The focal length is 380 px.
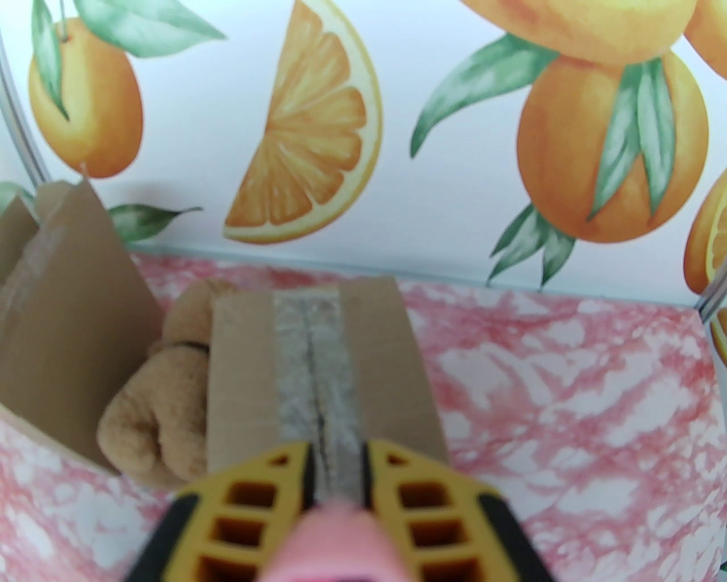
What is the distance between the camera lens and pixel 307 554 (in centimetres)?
4.6

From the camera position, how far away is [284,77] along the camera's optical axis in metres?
0.345

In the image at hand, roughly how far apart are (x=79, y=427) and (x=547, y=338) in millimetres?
529

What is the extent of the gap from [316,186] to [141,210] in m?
0.306

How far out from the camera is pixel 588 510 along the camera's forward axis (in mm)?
253

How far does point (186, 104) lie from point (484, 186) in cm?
35.6

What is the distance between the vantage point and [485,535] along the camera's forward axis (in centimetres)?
4.7

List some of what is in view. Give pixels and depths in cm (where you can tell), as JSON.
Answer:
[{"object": "plush toy", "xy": [154, 414], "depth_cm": 25.8}, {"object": "taped cardboard box", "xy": [318, 364]}]

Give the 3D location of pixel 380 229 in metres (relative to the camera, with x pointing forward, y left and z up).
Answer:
(0.468, -0.049, 0.054)

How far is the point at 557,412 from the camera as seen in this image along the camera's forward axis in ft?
1.105

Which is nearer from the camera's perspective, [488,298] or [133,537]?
[133,537]

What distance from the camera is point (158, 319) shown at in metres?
0.437

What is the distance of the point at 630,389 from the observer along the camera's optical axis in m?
0.335

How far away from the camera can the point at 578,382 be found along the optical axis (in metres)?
0.357

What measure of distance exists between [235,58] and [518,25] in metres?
0.282

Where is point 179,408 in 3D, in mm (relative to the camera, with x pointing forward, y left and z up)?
(257, 124, -104)

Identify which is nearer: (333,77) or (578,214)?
(333,77)
